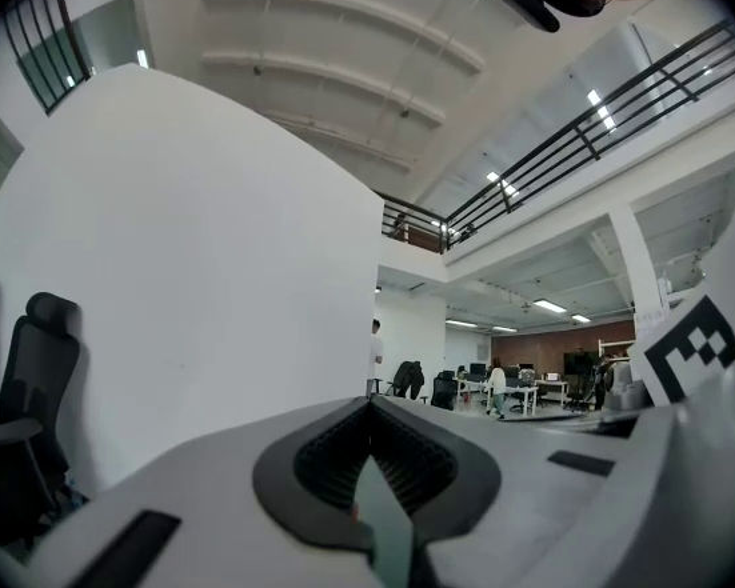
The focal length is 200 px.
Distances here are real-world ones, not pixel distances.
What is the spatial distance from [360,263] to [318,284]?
233mm

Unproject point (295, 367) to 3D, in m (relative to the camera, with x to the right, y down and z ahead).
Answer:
(-0.288, 0.292, 0.751)

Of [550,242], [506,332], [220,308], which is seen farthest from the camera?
[506,332]

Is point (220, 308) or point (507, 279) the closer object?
point (220, 308)

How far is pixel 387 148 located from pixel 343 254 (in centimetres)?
529.4

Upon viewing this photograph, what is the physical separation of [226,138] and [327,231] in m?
0.86

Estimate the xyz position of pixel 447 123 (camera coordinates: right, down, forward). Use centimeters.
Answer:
(187.1, -404.2, 375.4)

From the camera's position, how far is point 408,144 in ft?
14.76

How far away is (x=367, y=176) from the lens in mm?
5618

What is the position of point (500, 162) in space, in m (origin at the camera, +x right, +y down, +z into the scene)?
(3.749, -3.762, 4.506)

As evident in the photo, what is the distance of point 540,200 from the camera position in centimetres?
167.7

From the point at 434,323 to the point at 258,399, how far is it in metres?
4.39

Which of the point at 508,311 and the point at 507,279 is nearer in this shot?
the point at 507,279

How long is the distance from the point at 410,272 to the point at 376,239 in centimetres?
195.8

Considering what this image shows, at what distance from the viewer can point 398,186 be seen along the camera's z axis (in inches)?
229.24

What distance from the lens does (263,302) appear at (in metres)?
0.76

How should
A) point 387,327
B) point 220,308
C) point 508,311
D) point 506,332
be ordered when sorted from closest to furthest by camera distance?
point 220,308 → point 387,327 → point 508,311 → point 506,332

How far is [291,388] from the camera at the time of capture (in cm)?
72.6

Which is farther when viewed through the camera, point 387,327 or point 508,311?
point 508,311

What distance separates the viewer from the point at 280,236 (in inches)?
33.39

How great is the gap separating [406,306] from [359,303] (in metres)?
3.60

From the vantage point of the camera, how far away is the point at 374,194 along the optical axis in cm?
109.6

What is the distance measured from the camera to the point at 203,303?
671 millimetres
